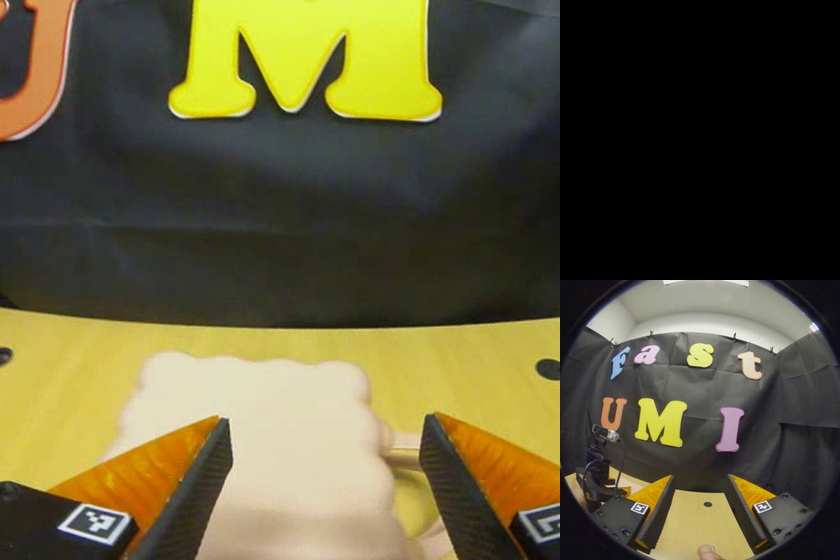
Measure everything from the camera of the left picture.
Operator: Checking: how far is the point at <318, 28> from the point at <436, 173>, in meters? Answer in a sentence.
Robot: My estimate is 0.250 metres.
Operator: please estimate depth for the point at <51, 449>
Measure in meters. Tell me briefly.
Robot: 0.374 metres from the camera.
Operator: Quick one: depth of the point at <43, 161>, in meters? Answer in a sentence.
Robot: Its depth is about 0.476 metres.
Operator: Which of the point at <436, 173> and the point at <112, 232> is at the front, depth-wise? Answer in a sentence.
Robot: The point at <436, 173> is closer to the camera.
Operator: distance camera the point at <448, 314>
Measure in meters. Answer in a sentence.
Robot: The depth is 0.571 metres.
